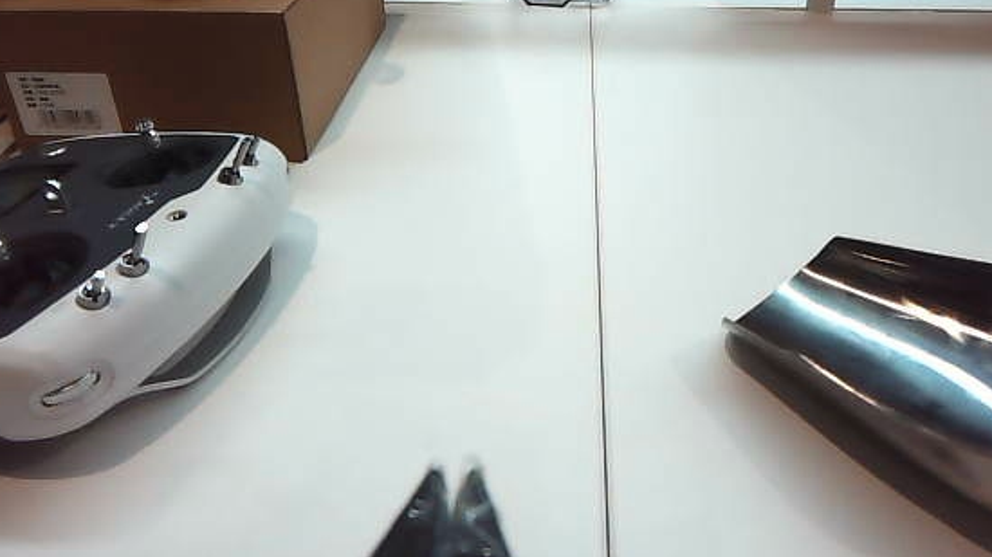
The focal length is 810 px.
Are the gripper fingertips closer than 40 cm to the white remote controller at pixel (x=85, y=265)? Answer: Yes.
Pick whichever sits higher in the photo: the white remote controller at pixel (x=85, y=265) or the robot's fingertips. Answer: The white remote controller at pixel (x=85, y=265).
